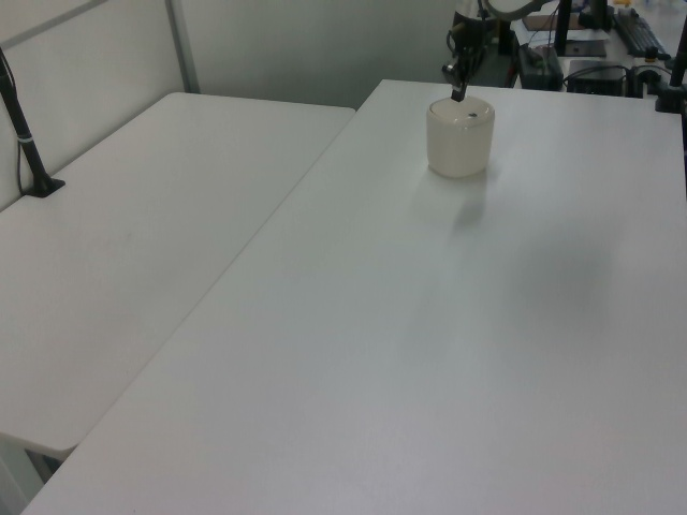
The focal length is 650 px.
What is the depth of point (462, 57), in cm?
116.9
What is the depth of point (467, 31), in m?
1.14
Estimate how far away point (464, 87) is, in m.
1.24
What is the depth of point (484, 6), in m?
1.09
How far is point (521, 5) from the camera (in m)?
0.96
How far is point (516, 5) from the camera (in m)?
0.96
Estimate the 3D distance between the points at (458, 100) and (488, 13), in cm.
19.5
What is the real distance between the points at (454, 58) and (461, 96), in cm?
9.5
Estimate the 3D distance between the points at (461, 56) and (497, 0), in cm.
19.8
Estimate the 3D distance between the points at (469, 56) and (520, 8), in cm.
21.9
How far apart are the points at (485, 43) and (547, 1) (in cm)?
21.0
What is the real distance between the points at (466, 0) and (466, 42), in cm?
7.6
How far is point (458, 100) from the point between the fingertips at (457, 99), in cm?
1.2
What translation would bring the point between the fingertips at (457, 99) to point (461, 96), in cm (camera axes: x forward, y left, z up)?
-1.9, -0.3, 0.2
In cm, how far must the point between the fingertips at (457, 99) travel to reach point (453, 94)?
2.1
